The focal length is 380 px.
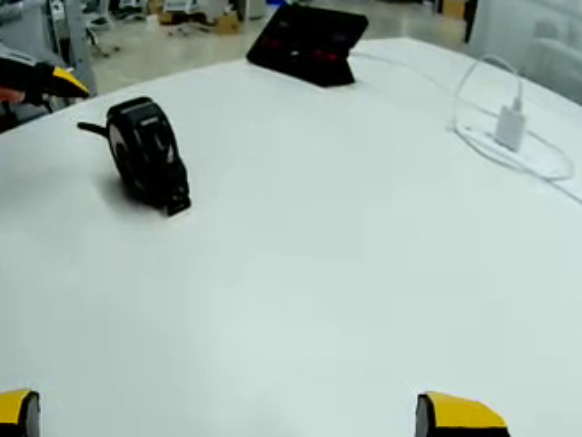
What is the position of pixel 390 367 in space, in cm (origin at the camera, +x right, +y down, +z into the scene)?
(6.1, 8.7, 20.4)

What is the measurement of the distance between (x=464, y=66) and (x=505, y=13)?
1.394ft

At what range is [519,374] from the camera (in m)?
0.196

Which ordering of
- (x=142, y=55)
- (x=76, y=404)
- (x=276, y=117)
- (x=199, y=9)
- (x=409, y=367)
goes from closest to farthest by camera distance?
(x=76, y=404)
(x=409, y=367)
(x=276, y=117)
(x=142, y=55)
(x=199, y=9)

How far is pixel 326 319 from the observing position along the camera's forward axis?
230mm

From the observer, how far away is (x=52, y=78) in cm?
29.8

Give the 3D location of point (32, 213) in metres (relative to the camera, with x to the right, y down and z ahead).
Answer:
(-0.260, -0.004, 0.315)

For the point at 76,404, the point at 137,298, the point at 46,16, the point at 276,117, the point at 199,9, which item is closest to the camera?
the point at 76,404

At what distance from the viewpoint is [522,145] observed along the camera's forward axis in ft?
1.438

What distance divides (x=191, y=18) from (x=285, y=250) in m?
4.976

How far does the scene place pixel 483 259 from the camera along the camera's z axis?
10.85 inches

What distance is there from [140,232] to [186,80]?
0.424 metres

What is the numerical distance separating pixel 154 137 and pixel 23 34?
1.209m

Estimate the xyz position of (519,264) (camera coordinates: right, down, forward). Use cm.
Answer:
(19.4, 3.8, 27.2)

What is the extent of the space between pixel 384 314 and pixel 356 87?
0.441m

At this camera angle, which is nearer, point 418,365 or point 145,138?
point 418,365

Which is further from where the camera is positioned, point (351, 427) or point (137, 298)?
point (137, 298)

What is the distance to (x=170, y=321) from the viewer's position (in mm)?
221

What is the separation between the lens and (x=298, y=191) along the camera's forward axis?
0.340 metres

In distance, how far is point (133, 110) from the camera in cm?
30.2

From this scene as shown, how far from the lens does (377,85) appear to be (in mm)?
591

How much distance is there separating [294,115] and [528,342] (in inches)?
15.12

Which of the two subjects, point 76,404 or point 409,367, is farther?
point 409,367
